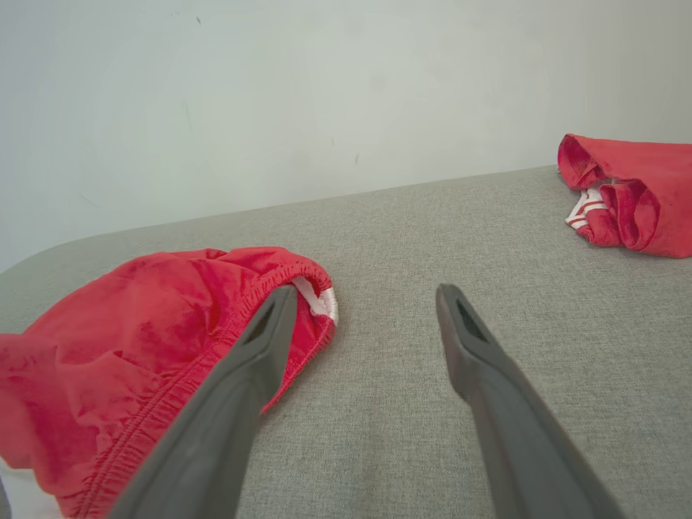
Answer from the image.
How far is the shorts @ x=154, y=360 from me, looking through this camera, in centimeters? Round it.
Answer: 21cm
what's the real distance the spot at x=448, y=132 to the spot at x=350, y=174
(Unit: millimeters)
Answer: 175mm
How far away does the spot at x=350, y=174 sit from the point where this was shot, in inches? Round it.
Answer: 25in
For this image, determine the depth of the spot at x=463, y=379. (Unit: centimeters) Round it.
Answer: 8cm
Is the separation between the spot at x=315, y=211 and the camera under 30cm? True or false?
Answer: false
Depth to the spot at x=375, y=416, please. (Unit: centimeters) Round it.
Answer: 18cm
